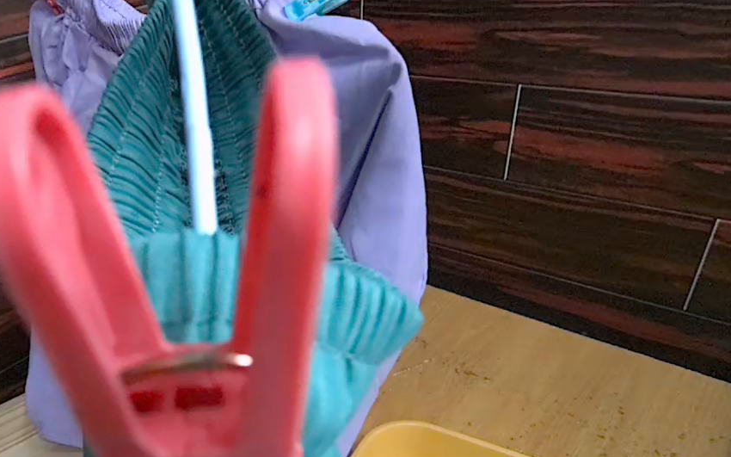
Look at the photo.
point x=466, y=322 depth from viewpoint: 81 cm
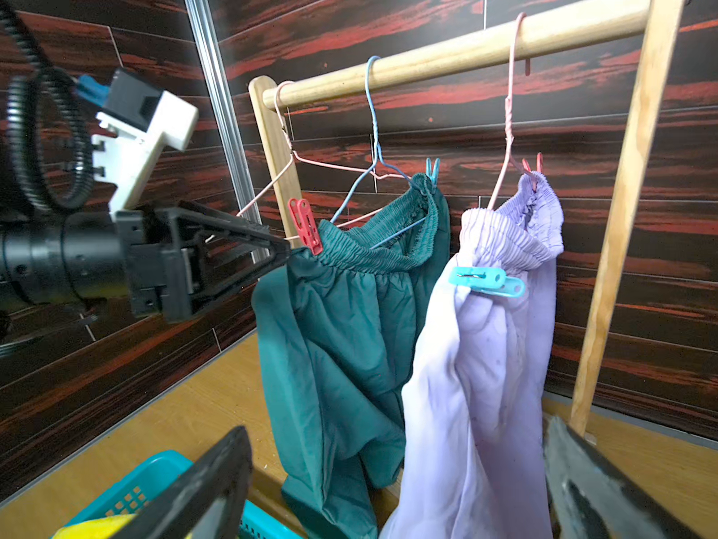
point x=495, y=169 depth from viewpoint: 50 cm
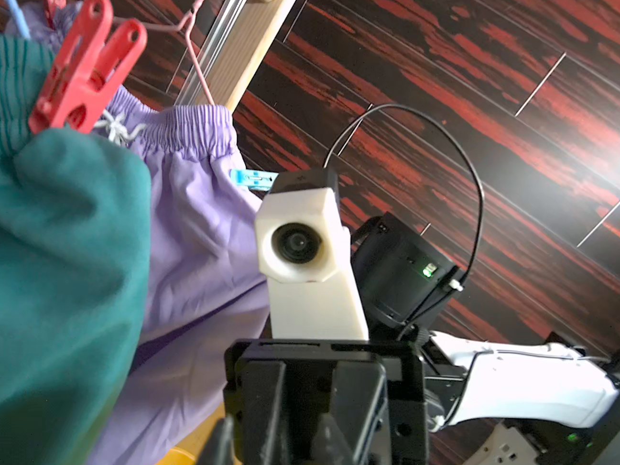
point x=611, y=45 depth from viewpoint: 61 cm
